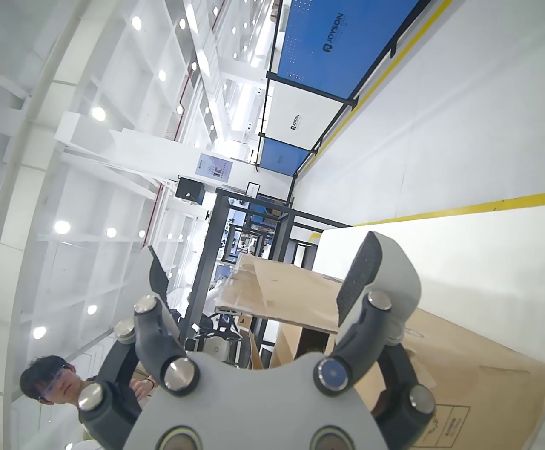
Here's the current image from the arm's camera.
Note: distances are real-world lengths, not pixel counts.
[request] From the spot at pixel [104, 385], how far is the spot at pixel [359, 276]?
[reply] Estimated: 9.5 centimeters.
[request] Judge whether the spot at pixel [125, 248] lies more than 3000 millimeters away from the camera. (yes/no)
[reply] Yes
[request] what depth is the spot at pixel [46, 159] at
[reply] The spot at pixel [46, 159] sits about 271.6 centimeters away.
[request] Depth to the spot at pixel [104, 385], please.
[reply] Maybe 6.1 centimeters.
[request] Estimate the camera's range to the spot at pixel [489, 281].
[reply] It's about 20.8 centimeters away.
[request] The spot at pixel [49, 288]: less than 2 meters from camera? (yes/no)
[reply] No
